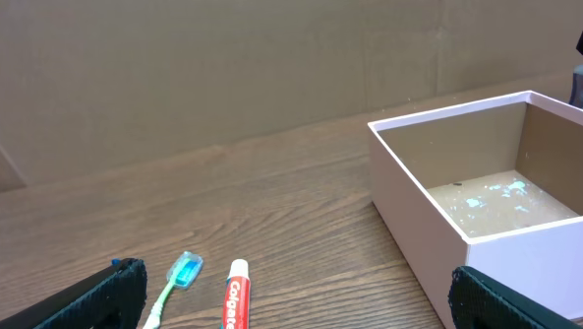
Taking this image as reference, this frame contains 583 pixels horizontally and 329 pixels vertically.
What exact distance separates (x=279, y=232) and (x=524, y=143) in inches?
11.87

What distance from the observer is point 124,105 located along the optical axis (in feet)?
1.817

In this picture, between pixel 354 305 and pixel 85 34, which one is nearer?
pixel 354 305

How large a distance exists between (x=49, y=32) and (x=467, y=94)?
729mm

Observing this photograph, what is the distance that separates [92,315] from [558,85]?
2.514ft

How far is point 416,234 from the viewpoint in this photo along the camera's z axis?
0.846 feet

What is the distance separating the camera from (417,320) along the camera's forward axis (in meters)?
0.249

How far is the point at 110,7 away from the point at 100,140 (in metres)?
0.227

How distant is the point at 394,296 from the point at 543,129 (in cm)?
24.4

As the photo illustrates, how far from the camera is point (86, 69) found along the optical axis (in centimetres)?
51.7

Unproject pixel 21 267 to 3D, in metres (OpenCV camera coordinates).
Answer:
(-0.336, 0.128, 0.400)

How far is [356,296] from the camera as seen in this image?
279 mm

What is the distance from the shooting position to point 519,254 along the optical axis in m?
0.182

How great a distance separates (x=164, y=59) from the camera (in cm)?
52.8

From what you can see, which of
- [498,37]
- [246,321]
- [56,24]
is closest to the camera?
[246,321]

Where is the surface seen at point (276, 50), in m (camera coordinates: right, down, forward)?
(-0.025, -0.194, 0.547)

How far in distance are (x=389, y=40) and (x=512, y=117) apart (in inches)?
11.37

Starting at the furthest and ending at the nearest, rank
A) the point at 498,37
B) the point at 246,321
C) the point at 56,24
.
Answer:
the point at 498,37, the point at 56,24, the point at 246,321

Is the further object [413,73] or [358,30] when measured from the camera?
[413,73]

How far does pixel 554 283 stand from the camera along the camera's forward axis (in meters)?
0.198

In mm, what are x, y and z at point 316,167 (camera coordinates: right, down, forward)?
(37, 5, 479)

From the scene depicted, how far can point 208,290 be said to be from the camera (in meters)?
0.314
